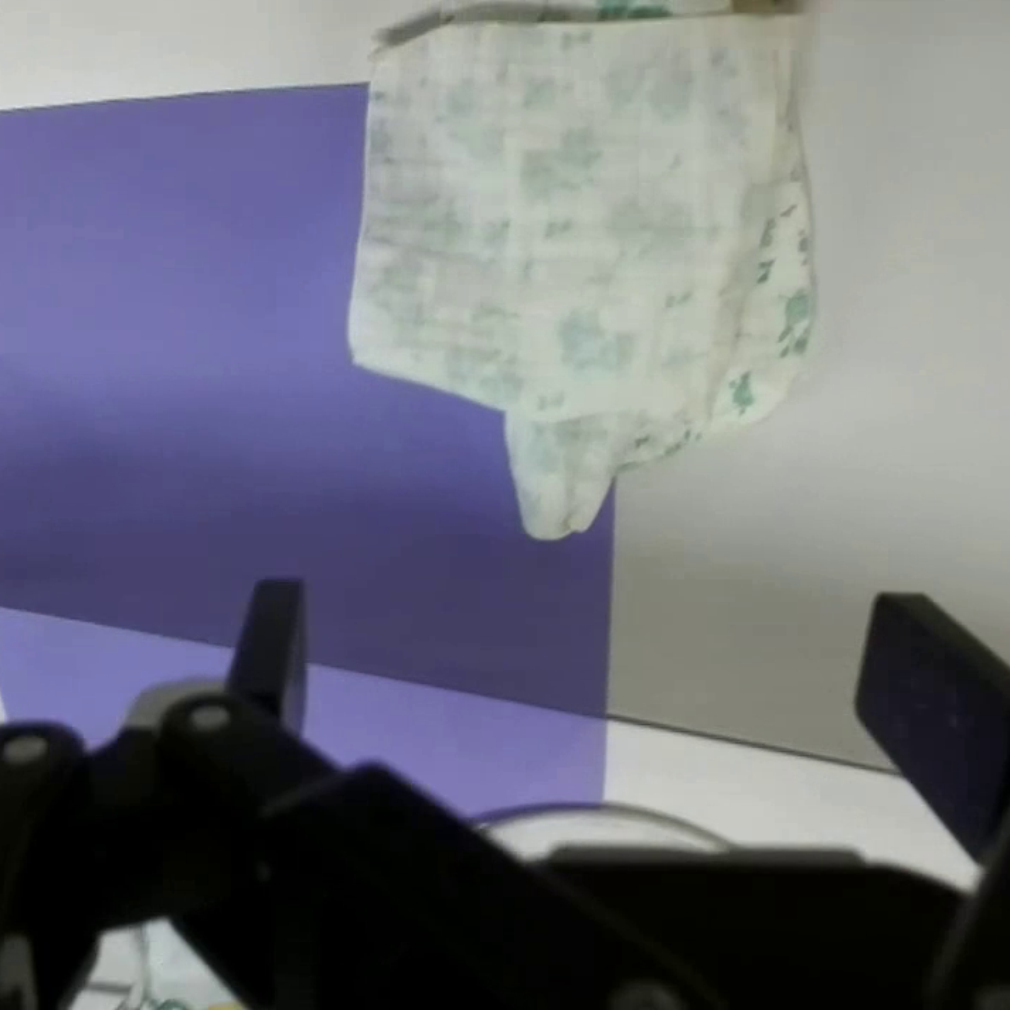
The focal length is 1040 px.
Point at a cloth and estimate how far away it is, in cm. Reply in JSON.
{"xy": [581, 282], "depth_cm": 32.6}
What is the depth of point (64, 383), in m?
0.37
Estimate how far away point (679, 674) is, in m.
0.45
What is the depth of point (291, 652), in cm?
13.4
